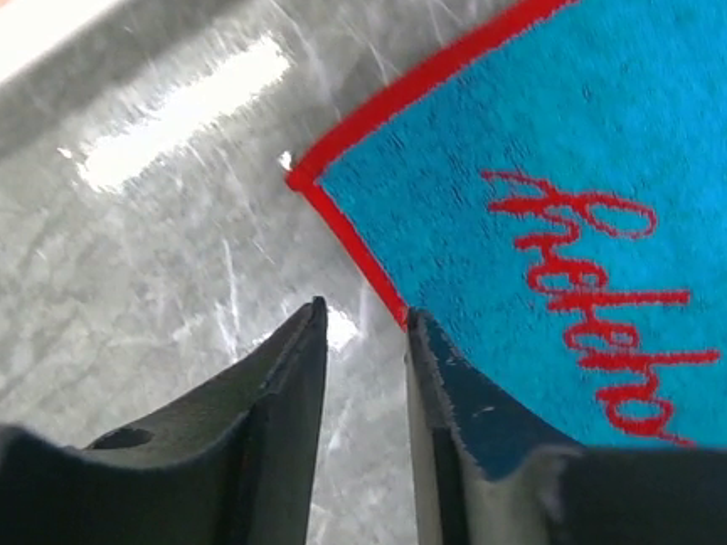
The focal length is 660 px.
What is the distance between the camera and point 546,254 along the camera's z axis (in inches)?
8.74

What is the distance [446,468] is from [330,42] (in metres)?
0.160

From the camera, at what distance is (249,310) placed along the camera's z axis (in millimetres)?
224

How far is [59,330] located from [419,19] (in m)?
0.154

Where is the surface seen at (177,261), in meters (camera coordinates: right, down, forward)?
(-0.060, -0.004, 0.217)

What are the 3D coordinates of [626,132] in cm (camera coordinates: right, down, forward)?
(8.6, -4.6, 20.9)

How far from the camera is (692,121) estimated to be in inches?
8.23

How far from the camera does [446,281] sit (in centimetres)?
22.3

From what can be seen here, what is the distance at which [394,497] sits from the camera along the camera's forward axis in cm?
25.2

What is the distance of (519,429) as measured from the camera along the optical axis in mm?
81

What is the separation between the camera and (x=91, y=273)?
0.217 m

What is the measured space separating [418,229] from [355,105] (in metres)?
0.045

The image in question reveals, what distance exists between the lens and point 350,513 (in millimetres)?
254

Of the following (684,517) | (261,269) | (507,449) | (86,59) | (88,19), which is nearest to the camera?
(684,517)

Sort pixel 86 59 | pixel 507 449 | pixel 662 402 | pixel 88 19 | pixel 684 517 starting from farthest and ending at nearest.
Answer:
pixel 662 402, pixel 86 59, pixel 88 19, pixel 507 449, pixel 684 517

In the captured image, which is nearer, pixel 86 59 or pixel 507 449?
pixel 507 449

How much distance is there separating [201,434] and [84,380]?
0.558 feet

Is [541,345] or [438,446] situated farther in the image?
[541,345]

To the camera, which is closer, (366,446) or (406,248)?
(406,248)

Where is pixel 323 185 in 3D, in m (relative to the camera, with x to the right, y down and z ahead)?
(-0.012, -0.028, 0.210)

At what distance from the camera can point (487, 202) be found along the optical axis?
0.215 metres

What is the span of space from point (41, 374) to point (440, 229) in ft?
0.469

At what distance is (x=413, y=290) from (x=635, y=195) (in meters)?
0.081
